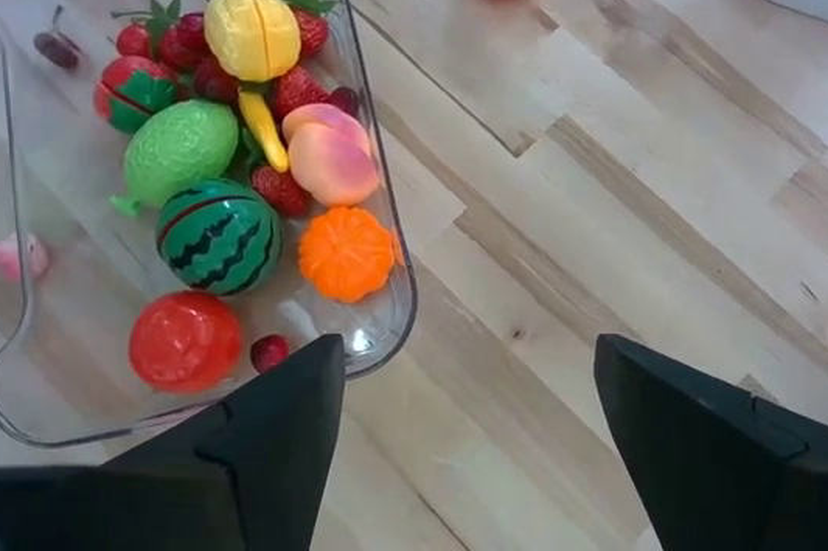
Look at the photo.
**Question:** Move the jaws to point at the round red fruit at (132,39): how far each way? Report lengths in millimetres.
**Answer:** left by 196, up by 79

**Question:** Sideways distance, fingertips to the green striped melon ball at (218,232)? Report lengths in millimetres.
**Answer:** left by 116

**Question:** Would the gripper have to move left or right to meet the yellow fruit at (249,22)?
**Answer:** left

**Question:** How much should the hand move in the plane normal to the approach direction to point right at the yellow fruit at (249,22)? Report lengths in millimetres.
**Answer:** left by 106, up by 83

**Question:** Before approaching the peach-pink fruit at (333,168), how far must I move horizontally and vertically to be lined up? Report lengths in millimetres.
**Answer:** left by 67, up by 10

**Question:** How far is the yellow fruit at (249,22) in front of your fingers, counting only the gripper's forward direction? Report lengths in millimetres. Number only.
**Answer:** 186

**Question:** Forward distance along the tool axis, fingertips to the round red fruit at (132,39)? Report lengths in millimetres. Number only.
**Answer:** 238

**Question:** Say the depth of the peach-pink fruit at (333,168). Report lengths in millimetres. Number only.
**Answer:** 274

